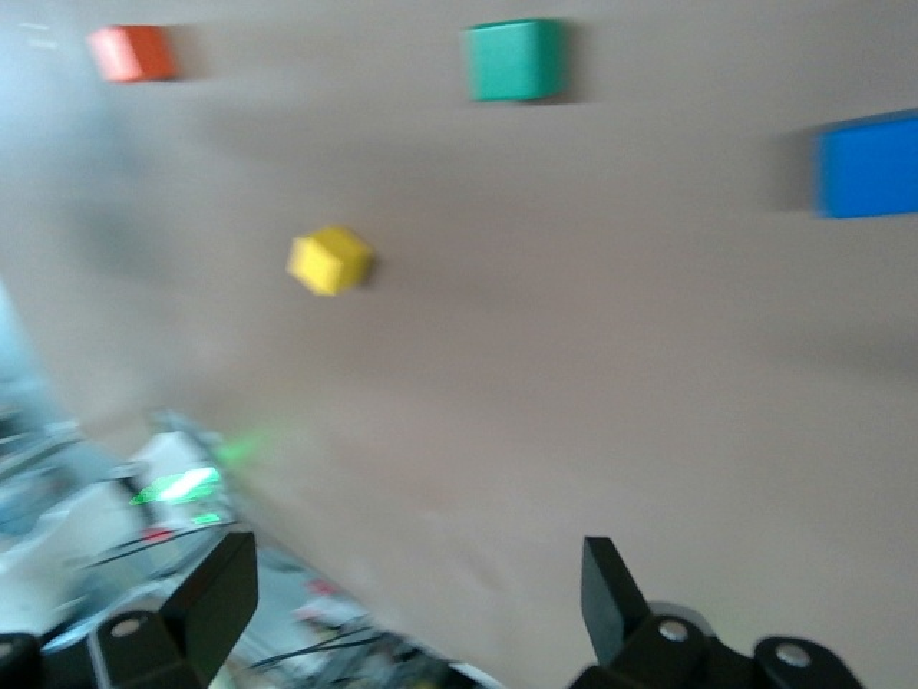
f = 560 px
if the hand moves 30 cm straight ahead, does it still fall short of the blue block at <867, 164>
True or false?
false

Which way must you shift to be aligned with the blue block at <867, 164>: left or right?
Right, I think.

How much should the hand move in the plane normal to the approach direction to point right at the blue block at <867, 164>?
Move 23.2 cm to the right and 14.2 cm up.

